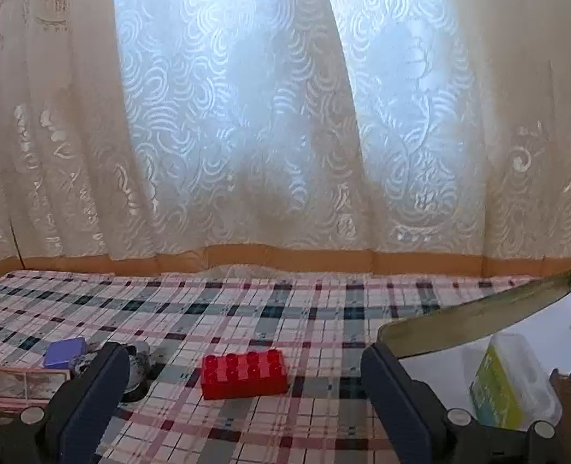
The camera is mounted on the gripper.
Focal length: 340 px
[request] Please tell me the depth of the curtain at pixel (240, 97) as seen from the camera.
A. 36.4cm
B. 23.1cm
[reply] A. 36.4cm
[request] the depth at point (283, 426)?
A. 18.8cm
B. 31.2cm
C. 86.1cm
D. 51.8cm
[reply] A. 18.8cm
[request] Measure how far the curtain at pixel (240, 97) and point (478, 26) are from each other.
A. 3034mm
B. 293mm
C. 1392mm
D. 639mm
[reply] B. 293mm
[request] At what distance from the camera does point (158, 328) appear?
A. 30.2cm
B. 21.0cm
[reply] A. 30.2cm
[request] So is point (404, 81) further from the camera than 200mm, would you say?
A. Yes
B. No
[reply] A. Yes
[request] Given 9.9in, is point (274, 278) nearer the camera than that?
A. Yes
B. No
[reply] B. No
